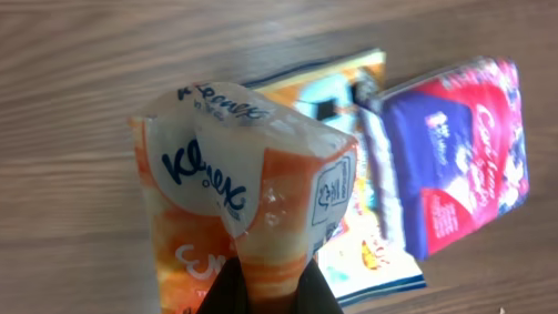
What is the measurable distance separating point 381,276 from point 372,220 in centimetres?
6.1

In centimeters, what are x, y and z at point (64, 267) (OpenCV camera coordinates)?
(-19.7, 10.2, 32.3)

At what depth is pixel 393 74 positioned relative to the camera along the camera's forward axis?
0.33 metres

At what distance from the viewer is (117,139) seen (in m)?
0.31

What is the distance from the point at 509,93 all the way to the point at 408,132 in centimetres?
9.9

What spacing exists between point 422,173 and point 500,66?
110mm

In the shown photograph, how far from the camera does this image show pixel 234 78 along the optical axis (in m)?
0.31

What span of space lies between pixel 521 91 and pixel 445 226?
17.1cm

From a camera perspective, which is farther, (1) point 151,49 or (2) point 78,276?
(2) point 78,276

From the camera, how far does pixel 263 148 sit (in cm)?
6.9

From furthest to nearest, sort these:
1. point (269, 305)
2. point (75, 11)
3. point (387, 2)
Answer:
point (387, 2)
point (75, 11)
point (269, 305)

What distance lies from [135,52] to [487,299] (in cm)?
42.8

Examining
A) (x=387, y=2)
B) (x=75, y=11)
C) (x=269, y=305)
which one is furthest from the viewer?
(x=387, y=2)

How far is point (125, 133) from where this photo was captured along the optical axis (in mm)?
310

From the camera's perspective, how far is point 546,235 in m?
0.39

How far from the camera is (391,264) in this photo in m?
0.33

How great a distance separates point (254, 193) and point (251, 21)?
0.27 metres

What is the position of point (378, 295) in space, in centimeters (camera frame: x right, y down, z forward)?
(10.0, 13.9, 36.7)

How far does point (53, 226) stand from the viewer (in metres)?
0.32

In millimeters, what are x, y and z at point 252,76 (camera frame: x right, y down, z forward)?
(-24, -71, 316)

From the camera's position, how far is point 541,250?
390 millimetres

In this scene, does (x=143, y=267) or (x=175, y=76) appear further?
(x=143, y=267)
